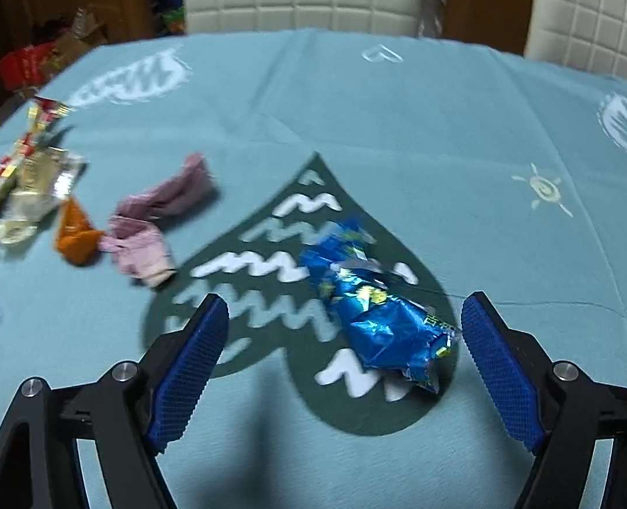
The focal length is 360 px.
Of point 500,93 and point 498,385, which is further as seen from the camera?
point 500,93

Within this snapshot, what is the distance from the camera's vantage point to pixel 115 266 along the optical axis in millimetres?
185

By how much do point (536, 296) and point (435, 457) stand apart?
98 millimetres

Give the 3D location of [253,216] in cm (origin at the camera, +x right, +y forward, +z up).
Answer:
(-3.4, 20.4, 2.1)

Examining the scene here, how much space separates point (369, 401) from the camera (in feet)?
0.458

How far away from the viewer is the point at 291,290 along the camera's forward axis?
0.570ft

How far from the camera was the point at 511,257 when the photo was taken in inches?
7.00

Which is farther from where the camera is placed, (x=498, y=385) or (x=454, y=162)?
(x=454, y=162)

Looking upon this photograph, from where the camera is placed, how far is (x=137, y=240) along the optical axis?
0.587 ft

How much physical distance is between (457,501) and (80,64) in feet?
2.133

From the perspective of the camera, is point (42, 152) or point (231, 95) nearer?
point (42, 152)

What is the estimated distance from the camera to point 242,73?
1.053ft

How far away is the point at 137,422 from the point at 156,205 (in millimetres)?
147

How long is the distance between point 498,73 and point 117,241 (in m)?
0.390

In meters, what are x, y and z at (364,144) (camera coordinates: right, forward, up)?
(0.035, 0.241, 0.077)

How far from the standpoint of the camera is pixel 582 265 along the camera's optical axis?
6.67 inches

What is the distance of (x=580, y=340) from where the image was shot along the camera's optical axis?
5.62 inches

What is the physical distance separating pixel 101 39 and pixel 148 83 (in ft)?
6.925

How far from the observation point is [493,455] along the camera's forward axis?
118mm

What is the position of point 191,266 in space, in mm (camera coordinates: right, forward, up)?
(-65, 184, -7)

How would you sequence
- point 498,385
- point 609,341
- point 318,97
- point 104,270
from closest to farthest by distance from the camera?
1. point 498,385
2. point 609,341
3. point 104,270
4. point 318,97

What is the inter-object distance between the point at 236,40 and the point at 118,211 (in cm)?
32.4

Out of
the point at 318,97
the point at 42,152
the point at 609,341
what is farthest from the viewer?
the point at 318,97
